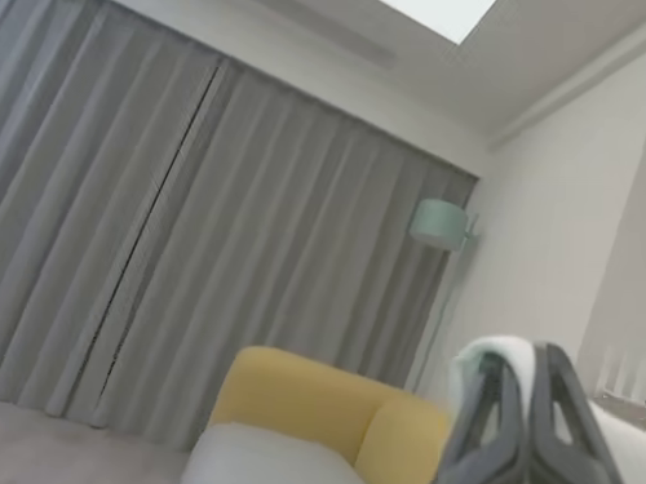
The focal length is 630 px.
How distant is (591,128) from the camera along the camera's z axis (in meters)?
2.492

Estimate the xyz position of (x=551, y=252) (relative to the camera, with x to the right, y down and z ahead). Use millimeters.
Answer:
(879, 29, 2384)

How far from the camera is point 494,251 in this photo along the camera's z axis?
303.9cm

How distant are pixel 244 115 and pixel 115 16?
29.96 inches

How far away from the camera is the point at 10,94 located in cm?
363.6

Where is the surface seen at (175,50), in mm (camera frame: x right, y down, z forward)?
(-720, -982, 3764)

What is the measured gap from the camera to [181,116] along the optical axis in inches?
146.34

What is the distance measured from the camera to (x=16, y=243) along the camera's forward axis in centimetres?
355.2

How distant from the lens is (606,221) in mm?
2027

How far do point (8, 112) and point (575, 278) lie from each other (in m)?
2.858

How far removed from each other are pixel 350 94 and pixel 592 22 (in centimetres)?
157.9

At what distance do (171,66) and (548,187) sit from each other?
211.0cm

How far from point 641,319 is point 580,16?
4.455 ft

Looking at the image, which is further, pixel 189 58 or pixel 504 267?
pixel 189 58

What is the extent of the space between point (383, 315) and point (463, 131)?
1226 mm

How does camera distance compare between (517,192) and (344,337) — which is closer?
(517,192)

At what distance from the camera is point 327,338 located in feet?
12.014

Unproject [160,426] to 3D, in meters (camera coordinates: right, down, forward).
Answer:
(-0.798, 0.949, 3.505)

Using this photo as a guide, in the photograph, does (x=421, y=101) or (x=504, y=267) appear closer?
(x=504, y=267)

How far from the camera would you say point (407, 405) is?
2.458m

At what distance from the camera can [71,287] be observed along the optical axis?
3548mm
